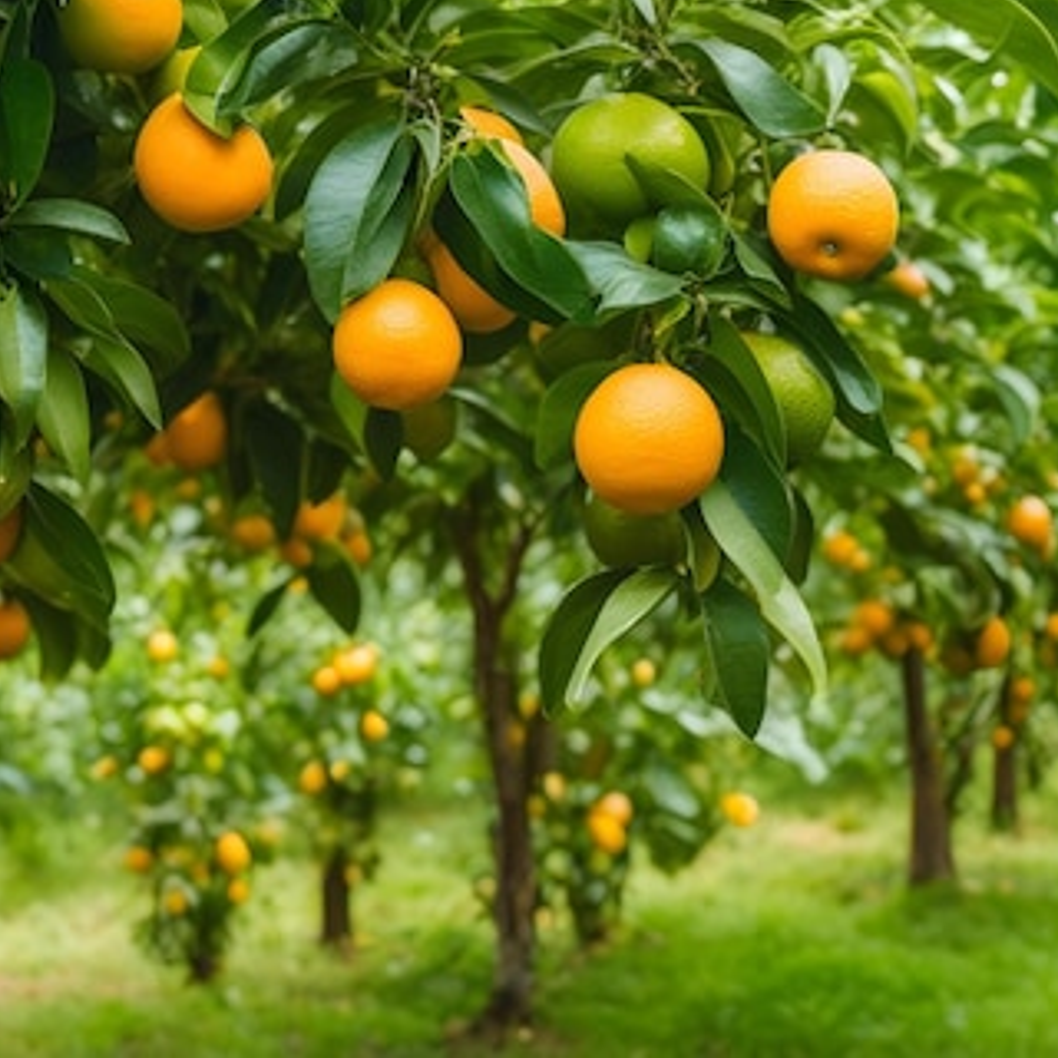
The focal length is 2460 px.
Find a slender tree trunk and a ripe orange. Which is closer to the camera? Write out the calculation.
Slender tree trunk: pixel (500, 752), depth ≈ 352.2 cm
Ripe orange: pixel (649, 438), depth ≈ 116.7 cm
Comparison: 116.7 < 352.2
Answer: ripe orange
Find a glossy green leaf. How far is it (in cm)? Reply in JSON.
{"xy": [738, 652], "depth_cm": 119.0}
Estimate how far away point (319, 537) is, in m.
1.96
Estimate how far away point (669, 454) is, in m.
1.17
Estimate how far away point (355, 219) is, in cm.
122.6
